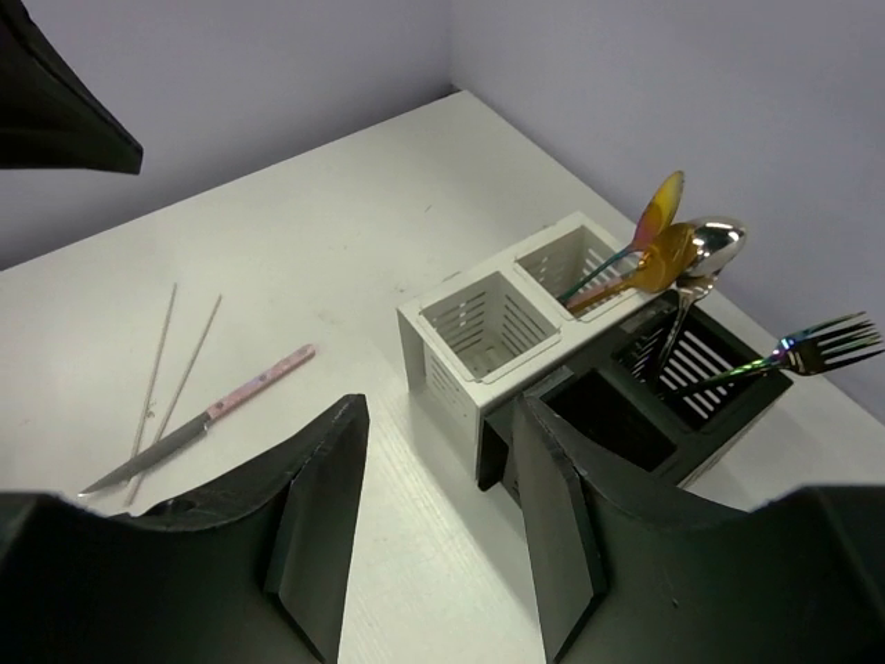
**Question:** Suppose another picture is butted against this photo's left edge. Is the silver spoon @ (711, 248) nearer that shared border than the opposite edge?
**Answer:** no

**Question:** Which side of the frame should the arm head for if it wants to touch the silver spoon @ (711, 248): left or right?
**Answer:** right

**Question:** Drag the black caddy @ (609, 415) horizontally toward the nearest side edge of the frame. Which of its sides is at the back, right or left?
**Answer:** left

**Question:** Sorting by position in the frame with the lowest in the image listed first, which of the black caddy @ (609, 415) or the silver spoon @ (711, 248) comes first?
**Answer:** the black caddy

